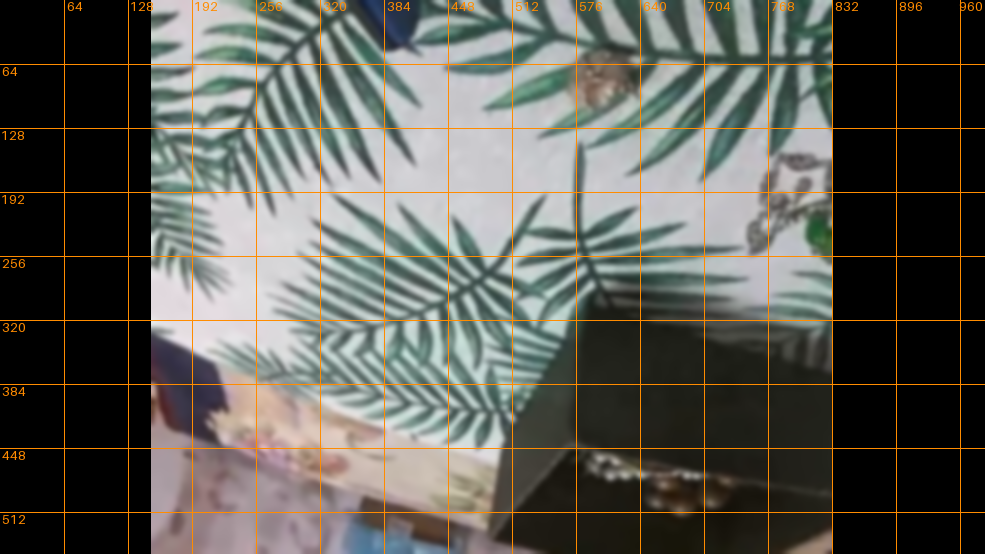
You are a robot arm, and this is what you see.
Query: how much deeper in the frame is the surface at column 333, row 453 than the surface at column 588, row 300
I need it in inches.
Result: 38.1 inches.
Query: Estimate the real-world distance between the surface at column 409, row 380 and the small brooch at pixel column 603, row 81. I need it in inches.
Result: 7.3 inches.
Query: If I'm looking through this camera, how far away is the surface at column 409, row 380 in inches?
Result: 11.2 inches.
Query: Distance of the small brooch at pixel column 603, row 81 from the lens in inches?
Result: 5.5 inches.
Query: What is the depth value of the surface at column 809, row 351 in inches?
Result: 8.3 inches.
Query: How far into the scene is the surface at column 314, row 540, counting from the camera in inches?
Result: 73.0 inches.
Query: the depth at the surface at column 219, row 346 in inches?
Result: 12.1 inches.
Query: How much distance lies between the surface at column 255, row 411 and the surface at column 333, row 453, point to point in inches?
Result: 7.0 inches.
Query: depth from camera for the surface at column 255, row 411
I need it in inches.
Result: 44.7 inches.
